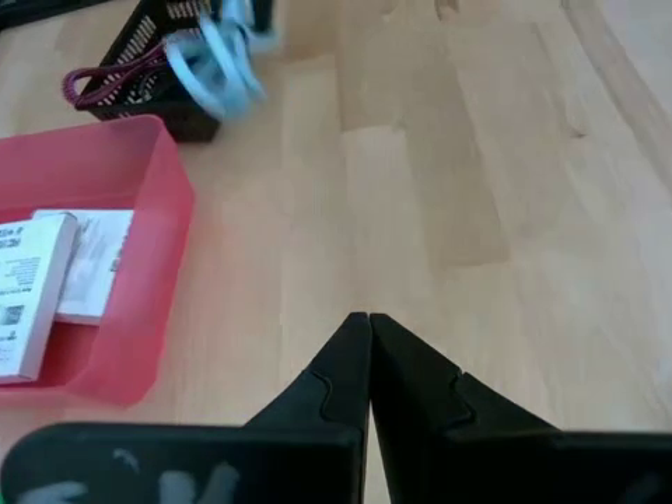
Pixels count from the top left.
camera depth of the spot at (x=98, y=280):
12 inches
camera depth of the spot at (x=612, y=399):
9 inches
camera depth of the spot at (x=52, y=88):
18 inches
